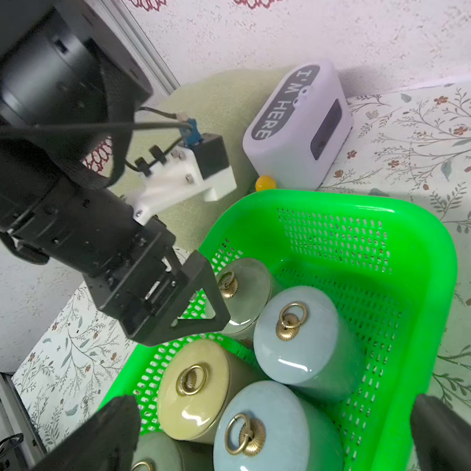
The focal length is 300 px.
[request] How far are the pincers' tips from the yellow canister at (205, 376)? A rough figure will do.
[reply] Approximately 7 in.
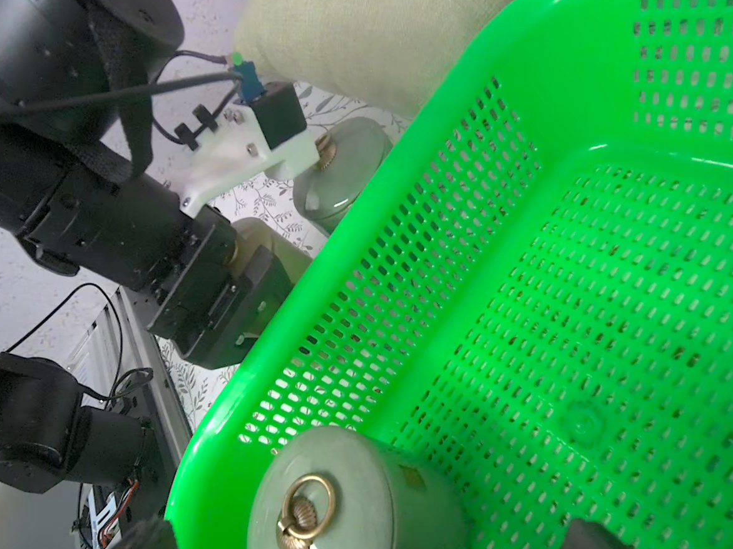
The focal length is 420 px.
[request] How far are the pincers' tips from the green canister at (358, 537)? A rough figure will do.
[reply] Approximately 3 in.
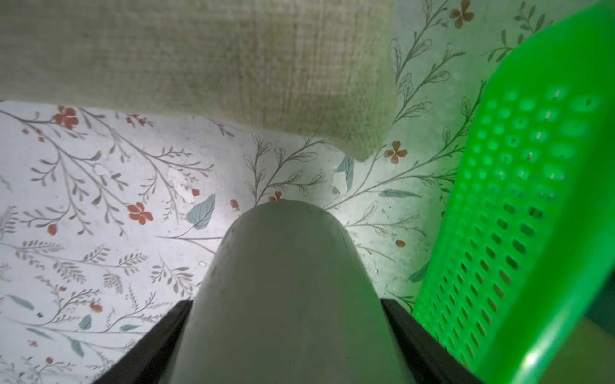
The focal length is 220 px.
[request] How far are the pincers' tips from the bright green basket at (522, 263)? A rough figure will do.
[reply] Approximately 4 in.
